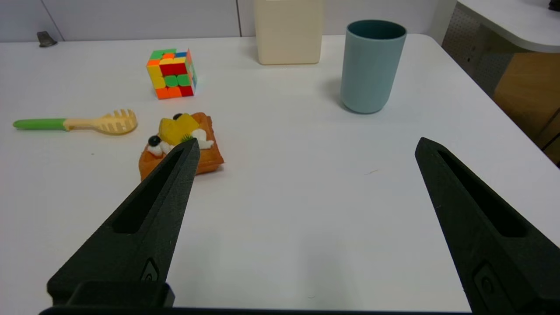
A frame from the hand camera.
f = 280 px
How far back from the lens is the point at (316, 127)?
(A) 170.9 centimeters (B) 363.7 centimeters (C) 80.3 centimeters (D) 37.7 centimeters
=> D
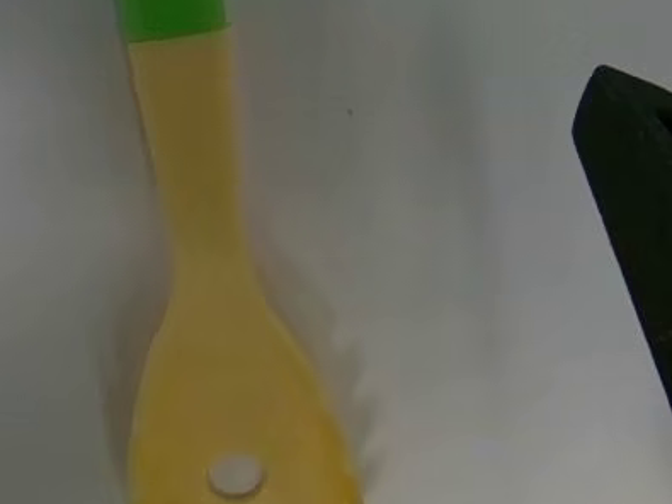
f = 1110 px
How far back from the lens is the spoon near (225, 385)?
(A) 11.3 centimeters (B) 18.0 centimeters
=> B
